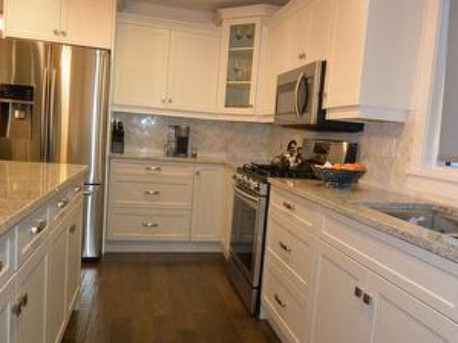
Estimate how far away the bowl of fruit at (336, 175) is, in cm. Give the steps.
Endpoints: (314, 172), (366, 171)
Physical span ≈ 29.8 cm
Span in the image = √((366 - 314)² + (172 - 171)²) = 52 px
Focal length ≈ 390 px
Depth = focal length × physical span / span in the image = 390 × 29.8 / 52 = 223.5 cm
